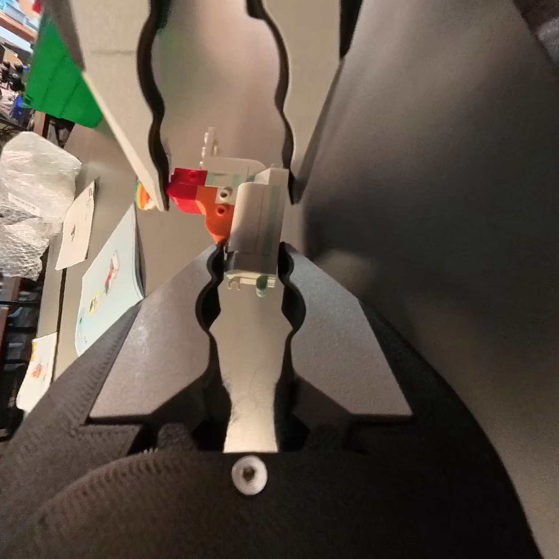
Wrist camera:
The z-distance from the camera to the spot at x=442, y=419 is 6.7 centimetres.
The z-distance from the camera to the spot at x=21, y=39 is 435.9 centimetres.
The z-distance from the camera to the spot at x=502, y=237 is 10.5 centimetres.
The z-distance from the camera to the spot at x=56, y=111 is 44.8 centimetres.
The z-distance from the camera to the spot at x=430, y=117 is 12.6 centimetres.
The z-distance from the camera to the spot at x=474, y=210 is 11.1 centimetres.
